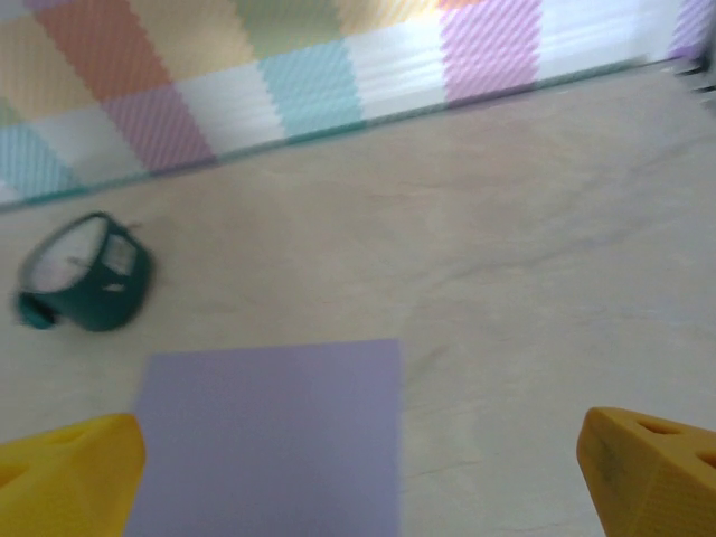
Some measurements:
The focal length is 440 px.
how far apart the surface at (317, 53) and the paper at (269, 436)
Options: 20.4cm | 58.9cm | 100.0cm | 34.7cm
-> 34.7cm
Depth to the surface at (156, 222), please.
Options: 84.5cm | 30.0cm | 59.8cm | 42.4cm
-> 42.4cm
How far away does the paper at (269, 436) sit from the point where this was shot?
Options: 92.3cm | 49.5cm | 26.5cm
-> 26.5cm
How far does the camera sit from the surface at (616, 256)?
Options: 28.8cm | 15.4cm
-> 28.8cm
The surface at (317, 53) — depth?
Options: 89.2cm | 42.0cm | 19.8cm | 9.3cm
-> 42.0cm
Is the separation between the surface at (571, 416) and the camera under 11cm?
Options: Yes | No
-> No
